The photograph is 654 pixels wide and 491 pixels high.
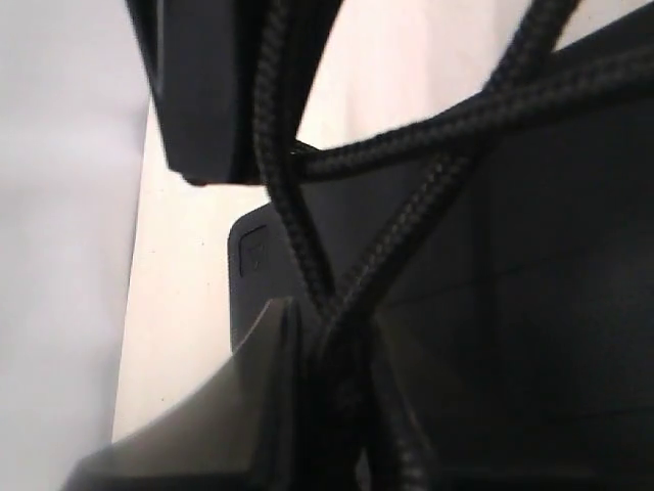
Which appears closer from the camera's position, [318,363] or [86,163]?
[318,363]

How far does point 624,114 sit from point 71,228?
0.42 metres

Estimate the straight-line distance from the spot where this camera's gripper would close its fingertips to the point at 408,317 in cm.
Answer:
4.6

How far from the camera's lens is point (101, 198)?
1.488 ft

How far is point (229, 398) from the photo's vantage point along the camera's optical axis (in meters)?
0.07

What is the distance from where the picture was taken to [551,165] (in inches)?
5.52

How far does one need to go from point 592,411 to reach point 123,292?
40.9 cm

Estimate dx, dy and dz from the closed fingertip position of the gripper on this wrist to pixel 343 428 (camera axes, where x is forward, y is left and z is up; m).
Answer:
(-0.022, -0.002, -0.008)

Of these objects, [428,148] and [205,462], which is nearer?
[205,462]

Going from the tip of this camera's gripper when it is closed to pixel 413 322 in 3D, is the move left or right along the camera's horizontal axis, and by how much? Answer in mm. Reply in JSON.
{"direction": "right", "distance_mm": 26}

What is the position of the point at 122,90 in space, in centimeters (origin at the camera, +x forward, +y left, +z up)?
(49.7, 19.9, 13.0)

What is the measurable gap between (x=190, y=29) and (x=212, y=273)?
28.0 cm

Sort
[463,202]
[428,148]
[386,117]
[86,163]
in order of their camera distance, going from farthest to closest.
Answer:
[86,163], [386,117], [463,202], [428,148]

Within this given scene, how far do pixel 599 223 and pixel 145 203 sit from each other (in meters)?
0.41

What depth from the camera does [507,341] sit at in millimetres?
136

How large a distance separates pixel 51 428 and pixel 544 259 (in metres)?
0.40

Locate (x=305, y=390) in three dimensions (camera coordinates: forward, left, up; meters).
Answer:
(0.096, 0.004, -0.032)

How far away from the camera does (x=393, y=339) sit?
0.09m

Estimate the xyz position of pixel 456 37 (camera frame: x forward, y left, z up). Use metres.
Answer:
(0.249, -0.064, 0.091)

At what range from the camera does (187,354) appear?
0.36m

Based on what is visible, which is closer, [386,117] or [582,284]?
[582,284]

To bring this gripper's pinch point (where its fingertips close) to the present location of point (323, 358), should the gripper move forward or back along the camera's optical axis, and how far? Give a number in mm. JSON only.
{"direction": "back", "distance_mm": 25}

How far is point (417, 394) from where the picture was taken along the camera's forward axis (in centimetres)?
7.3

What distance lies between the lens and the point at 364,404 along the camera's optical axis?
0.10 m

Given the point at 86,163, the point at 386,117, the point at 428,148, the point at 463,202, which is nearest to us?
the point at 428,148

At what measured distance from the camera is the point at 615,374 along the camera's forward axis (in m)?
0.12

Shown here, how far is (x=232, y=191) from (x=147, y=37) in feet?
0.87
